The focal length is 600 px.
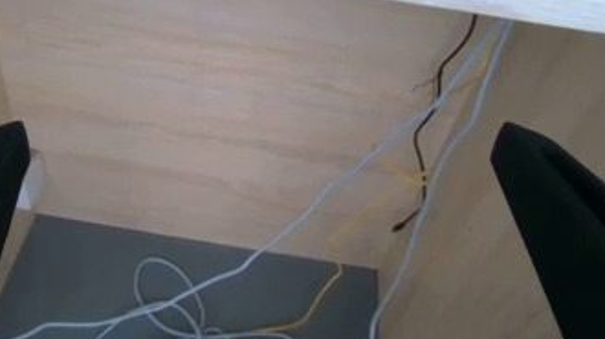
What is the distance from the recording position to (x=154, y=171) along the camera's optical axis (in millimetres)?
1081

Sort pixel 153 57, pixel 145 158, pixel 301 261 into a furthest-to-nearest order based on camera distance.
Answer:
pixel 301 261 > pixel 145 158 > pixel 153 57

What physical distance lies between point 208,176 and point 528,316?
23.22 inches

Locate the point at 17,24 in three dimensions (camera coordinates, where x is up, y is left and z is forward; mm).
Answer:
(219, 430, 852)

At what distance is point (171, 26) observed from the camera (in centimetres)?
85.8

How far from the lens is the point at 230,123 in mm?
993

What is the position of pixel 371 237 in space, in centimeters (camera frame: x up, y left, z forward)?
(-13.4, -13.0, 119.7)

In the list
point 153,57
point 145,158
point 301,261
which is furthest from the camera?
point 301,261

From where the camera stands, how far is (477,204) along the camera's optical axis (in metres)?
0.863

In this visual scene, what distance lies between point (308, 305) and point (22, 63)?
2.286 ft

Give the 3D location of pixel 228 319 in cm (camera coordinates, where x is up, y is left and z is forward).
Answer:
(-29.1, 14.4, 114.5)

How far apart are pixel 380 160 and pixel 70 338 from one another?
25.57 inches

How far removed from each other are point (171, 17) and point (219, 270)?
1.802ft

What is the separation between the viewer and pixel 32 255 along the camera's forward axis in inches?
44.65

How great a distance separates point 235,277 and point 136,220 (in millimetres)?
232

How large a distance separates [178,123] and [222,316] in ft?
1.292

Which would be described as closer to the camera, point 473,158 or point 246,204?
point 473,158

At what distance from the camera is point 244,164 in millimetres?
1061

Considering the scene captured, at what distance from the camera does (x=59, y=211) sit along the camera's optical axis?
1.177m

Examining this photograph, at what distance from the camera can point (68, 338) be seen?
106.6 cm

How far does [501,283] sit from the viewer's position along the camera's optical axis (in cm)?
77.7

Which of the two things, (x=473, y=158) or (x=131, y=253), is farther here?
(x=131, y=253)

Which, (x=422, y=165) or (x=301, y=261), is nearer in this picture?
(x=422, y=165)
